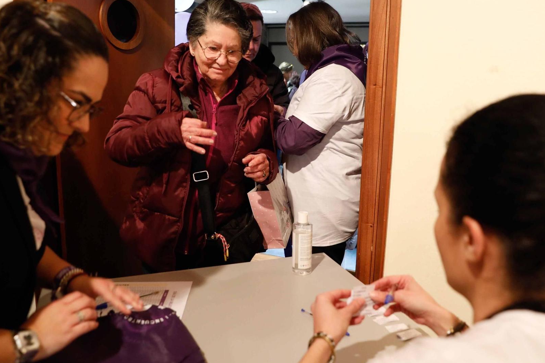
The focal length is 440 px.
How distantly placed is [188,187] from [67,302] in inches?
30.1

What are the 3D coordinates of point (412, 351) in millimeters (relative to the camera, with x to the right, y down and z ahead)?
(203, 247, 638)

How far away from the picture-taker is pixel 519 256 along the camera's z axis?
626 millimetres

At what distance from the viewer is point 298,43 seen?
1949 millimetres

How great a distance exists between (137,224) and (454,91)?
1234 millimetres

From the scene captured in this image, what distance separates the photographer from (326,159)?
1.87m

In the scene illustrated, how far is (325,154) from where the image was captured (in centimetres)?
187

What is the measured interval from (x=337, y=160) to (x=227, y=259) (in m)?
0.61

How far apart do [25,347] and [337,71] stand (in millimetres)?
1414

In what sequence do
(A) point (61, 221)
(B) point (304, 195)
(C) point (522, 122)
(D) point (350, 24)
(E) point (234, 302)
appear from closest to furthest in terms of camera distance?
(C) point (522, 122), (A) point (61, 221), (E) point (234, 302), (B) point (304, 195), (D) point (350, 24)

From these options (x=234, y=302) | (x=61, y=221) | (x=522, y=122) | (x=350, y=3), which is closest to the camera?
(x=522, y=122)

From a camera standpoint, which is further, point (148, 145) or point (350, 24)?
point (350, 24)

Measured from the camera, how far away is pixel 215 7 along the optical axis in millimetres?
1583

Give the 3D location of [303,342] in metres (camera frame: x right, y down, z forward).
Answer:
(0.07, 0.38, 1.05)

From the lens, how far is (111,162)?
7.88ft

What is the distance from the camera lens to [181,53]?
1685mm

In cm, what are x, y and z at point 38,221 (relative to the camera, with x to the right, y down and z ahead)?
(-47, 8, 92)

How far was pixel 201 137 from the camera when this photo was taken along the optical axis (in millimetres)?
1461

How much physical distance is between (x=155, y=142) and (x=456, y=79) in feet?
3.49

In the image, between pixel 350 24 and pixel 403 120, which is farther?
pixel 350 24

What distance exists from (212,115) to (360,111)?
61cm

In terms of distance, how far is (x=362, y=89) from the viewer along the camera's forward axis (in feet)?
5.96
